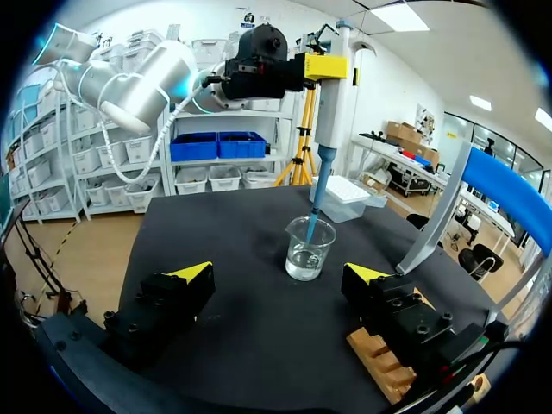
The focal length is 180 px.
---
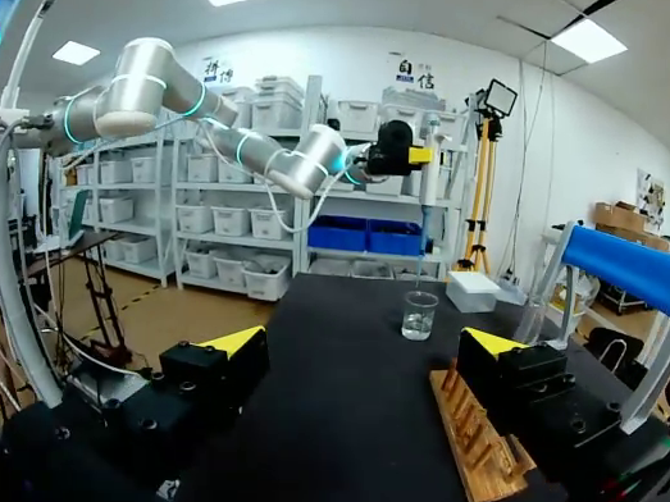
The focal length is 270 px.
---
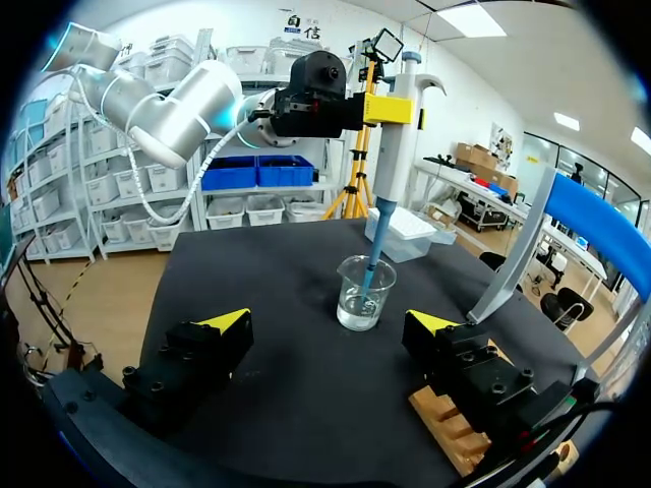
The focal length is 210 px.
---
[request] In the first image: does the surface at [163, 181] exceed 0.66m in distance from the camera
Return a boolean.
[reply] true
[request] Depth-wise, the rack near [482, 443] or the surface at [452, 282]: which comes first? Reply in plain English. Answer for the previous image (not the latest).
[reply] The rack near [482, 443] is closest.
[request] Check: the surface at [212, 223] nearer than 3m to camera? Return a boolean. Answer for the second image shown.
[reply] true
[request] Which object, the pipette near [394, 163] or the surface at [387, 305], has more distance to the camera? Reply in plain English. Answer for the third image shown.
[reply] It would be the surface at [387, 305].
